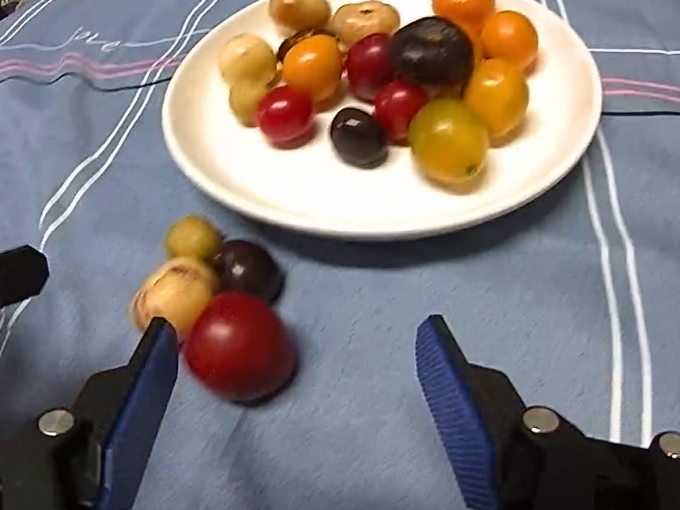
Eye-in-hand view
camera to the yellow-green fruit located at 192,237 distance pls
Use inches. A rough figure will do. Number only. 9
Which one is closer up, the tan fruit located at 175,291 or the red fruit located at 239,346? red fruit
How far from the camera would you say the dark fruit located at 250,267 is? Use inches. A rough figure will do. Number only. 8
